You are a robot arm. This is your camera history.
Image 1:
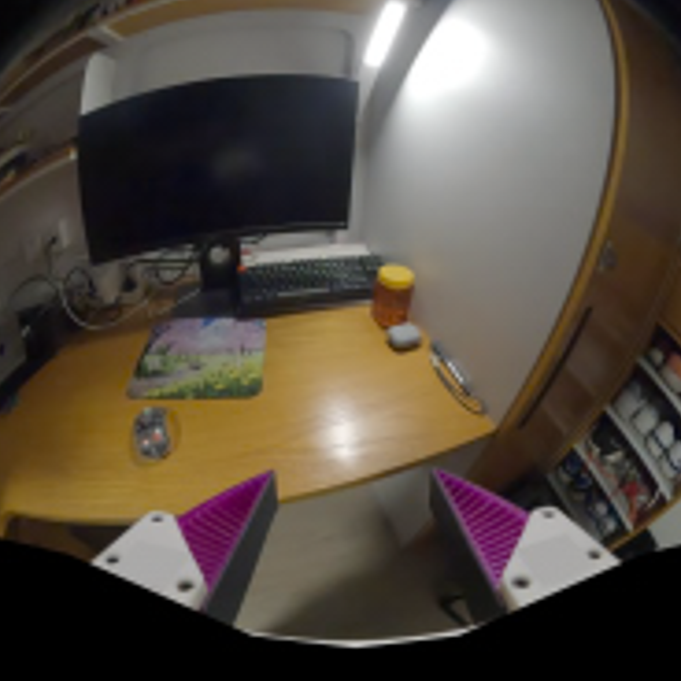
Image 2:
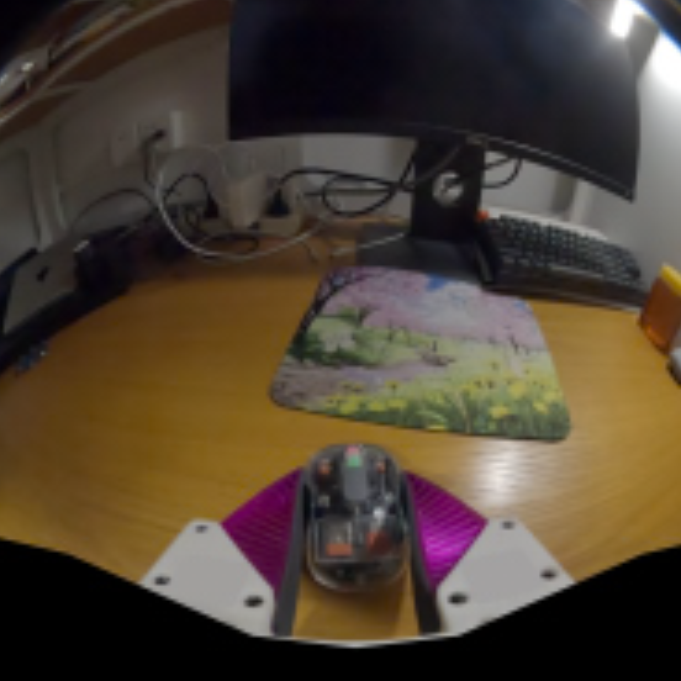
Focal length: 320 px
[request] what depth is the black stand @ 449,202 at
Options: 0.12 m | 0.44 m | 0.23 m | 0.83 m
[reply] 0.44 m
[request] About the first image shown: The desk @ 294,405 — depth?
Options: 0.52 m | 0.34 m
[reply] 0.52 m
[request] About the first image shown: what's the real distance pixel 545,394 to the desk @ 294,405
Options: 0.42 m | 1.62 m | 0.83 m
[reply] 0.42 m
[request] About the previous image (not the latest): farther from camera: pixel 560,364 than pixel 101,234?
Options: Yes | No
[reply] No
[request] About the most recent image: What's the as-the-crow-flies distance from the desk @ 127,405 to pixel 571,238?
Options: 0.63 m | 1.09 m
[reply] 0.63 m
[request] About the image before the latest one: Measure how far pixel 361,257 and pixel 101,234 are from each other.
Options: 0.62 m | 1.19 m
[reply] 0.62 m
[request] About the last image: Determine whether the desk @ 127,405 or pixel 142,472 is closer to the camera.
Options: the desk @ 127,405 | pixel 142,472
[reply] pixel 142,472
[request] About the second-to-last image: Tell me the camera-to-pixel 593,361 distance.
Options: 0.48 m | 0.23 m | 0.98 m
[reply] 0.48 m
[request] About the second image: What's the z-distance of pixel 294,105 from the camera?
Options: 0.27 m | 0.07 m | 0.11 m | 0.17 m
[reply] 0.27 m
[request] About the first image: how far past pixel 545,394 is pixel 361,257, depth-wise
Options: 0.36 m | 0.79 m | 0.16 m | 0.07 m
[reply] 0.36 m
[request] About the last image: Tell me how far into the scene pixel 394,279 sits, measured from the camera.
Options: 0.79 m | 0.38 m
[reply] 0.38 m
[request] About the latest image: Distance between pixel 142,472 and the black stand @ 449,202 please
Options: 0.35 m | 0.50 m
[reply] 0.50 m
